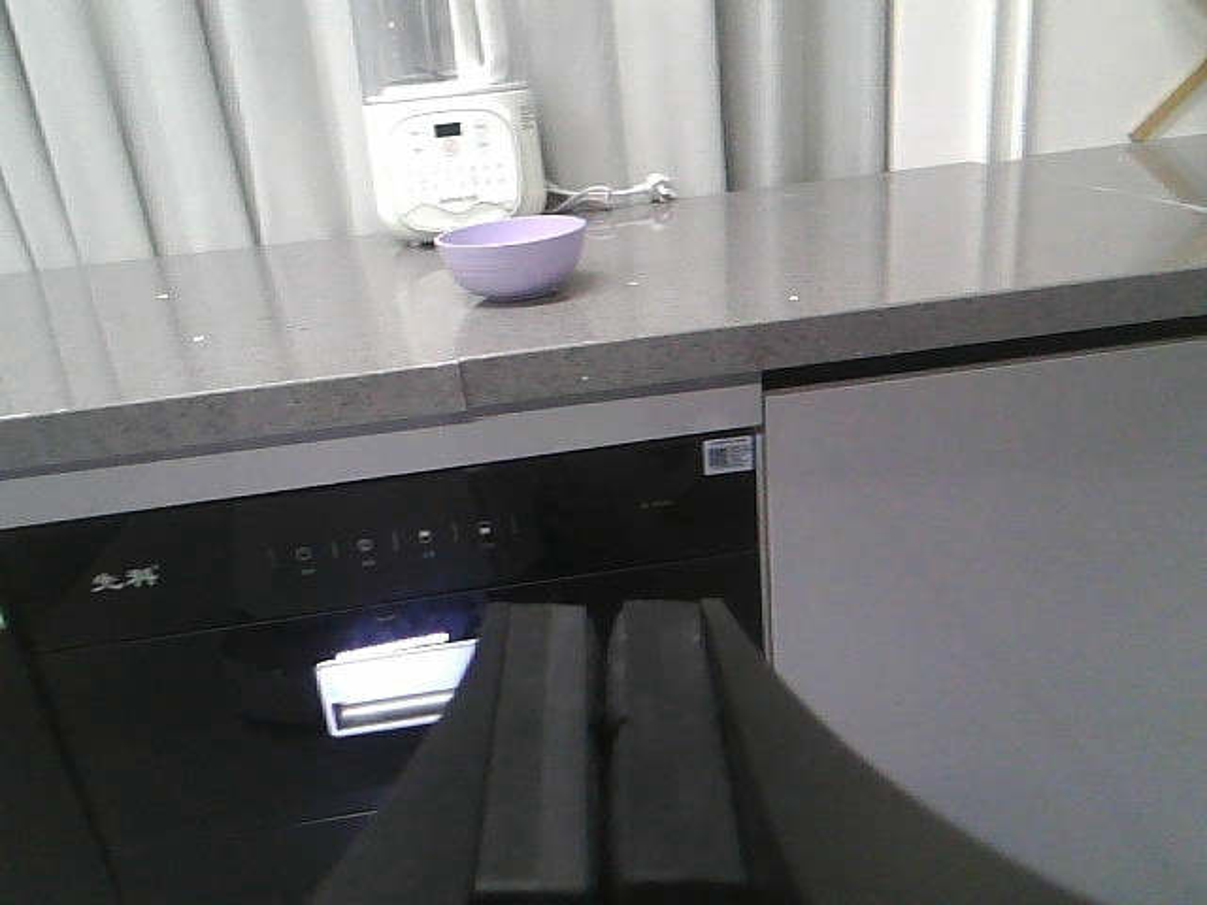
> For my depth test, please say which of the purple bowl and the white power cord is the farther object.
the white power cord
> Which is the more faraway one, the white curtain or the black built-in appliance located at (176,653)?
the white curtain
